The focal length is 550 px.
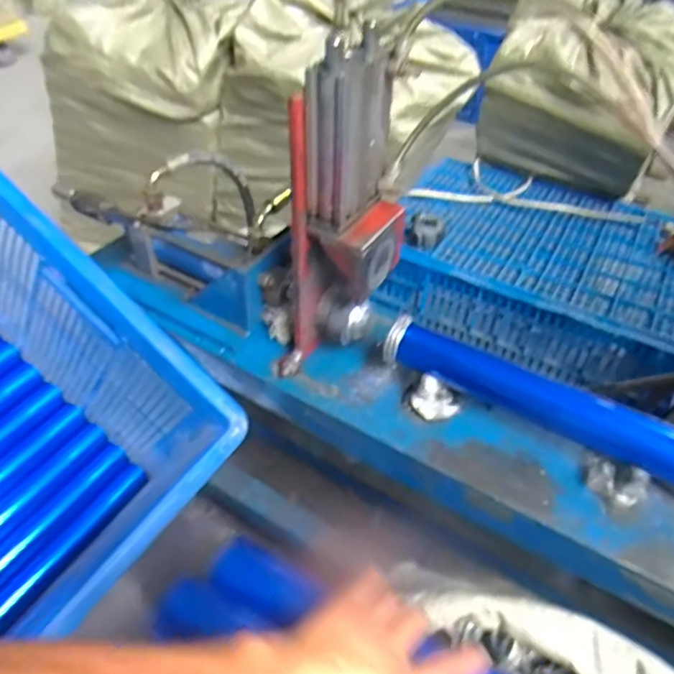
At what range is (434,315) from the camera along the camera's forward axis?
1.107m

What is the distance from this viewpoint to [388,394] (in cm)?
64.2

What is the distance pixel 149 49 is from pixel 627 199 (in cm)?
102.5

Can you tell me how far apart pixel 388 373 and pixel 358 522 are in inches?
20.50

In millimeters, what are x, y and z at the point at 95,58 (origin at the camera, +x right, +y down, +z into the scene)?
(-446, -515, 1021)

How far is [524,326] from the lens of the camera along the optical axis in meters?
1.016

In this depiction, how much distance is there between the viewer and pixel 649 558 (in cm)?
51.2

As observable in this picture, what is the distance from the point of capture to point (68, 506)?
0.923 m

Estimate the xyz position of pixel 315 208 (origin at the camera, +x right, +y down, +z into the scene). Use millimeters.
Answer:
(-21, -122, 526)

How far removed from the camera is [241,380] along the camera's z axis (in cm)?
69.5

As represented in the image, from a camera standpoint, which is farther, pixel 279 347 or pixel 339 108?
pixel 279 347

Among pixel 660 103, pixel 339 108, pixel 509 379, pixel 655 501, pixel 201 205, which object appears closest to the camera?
pixel 339 108

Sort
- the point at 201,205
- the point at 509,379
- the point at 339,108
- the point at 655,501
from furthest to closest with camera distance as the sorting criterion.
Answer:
the point at 201,205
the point at 509,379
the point at 655,501
the point at 339,108

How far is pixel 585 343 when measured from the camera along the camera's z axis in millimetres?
965

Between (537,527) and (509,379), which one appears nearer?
(537,527)

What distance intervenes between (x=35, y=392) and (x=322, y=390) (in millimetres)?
612

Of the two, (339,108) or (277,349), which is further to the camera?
(277,349)

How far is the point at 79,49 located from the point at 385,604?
41.64 inches

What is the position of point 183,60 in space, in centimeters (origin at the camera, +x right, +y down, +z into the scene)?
(-27.1, -48.8, 97.4)

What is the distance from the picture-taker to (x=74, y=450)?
960 millimetres

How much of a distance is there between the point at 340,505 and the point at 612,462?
62.4 cm

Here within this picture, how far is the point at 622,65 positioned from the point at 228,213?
84.3 centimetres

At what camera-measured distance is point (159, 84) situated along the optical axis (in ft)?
3.294
